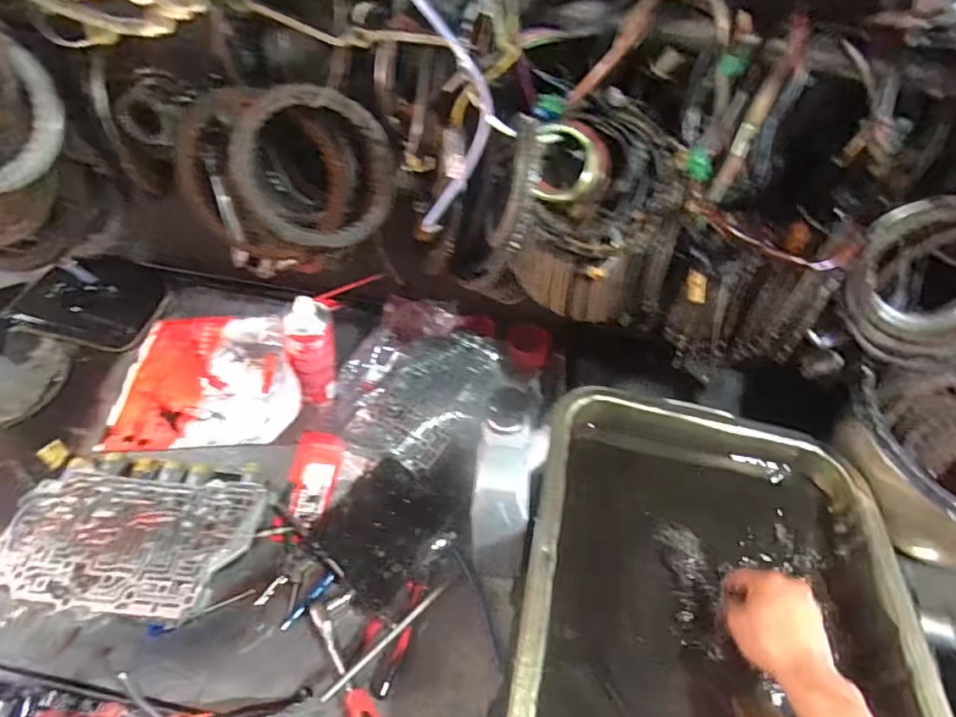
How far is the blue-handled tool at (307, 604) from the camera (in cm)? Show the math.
Opposite edges: (334, 573), (283, 630)
True size across the view ≈ 8.7 cm
Apparent size = √((334 - 283)² + (630 - 573)²) = 76 px
Focal length ≈ 540 px
Depth = focal length × true size / apparent size = 540 × 8.7 / 76 = 61.8 cm
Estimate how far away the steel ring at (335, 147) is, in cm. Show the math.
Opposite edges: (226, 167), (397, 167)
True size across the view ≈ 19.0 cm
Apparent size = 397 - 226 = 171 px
Depth = focal length × true size / apparent size = 540 × 19.0 / 171 = 60.0 cm
